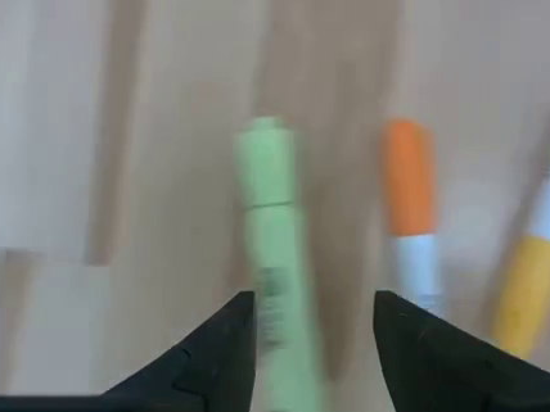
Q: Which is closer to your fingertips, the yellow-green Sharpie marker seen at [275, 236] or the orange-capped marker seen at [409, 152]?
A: The yellow-green Sharpie marker
